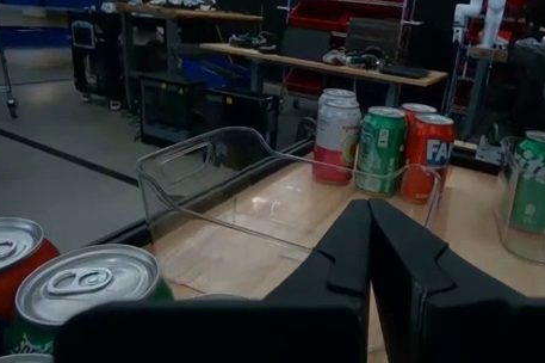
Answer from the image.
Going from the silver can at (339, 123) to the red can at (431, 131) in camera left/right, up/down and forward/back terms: 0.123 m right, 0.014 m down and 0.033 m back.
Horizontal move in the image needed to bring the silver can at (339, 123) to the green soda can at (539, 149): right.
